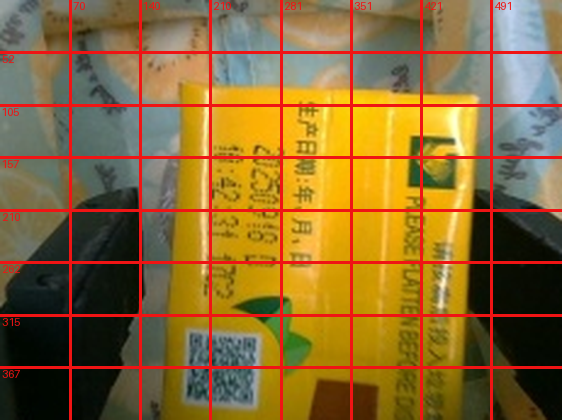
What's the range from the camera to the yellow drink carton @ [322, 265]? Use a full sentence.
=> The range from the camera to the yellow drink carton @ [322, 265] is 8.2 cm.
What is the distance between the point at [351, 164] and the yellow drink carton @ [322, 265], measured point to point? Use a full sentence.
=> Going straight from the point at [351, 164] to the yellow drink carton @ [322, 265] covers 1.6 cm.
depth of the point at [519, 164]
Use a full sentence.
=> The depth of the point at [519, 164] is 11.6 cm.
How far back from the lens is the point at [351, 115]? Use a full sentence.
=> Judging by eye, the point at [351, 115] is 8.0 cm from the camera.
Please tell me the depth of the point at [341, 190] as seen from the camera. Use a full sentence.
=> The camera is separated from the point at [341, 190] by 8.1 cm.
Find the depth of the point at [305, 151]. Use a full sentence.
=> From where the picture was taken, the point at [305, 151] is about 8.1 cm away.
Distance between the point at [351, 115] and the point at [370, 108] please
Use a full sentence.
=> The 3D distance between the point at [351, 115] and the point at [370, 108] comes to 0.3 cm.
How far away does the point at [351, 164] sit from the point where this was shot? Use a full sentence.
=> The camera is separated from the point at [351, 164] by 8.1 cm.
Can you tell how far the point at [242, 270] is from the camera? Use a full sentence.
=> From the viewpoint of this photo, the point at [242, 270] is 8.1 cm away.
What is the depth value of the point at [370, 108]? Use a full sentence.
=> The point at [370, 108] is at a depth of 8.0 cm.
